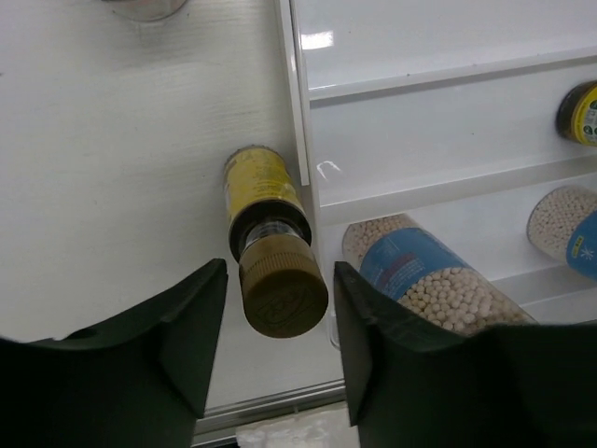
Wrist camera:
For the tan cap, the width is 3 cm.
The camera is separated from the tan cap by 12 cm.
